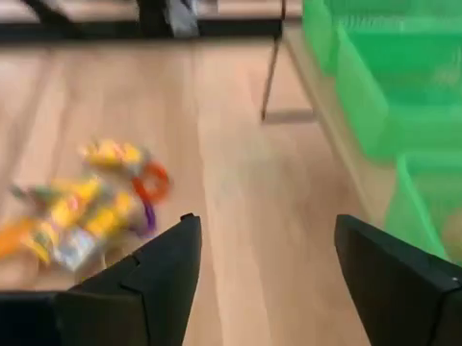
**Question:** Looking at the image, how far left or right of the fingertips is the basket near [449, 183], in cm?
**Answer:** Roughly 11.7 centimetres to the right.

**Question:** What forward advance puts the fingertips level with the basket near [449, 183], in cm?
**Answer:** About 7.8 centimetres along the axis.

